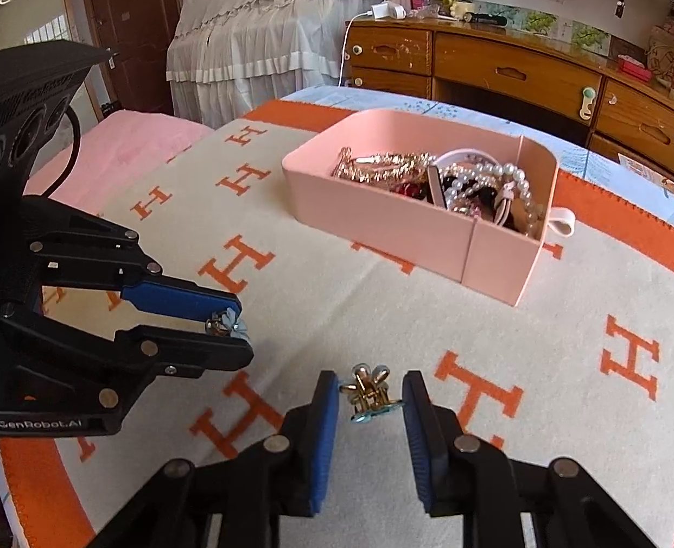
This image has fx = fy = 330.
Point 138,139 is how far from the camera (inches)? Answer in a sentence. It's about 35.6 inches away.
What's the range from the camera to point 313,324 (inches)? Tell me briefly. 7.2 inches, roughly.
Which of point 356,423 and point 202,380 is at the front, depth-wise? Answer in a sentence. Pretty sure it's point 356,423.
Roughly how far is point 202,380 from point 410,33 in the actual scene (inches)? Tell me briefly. Roughly 41.6 inches in a straight line.
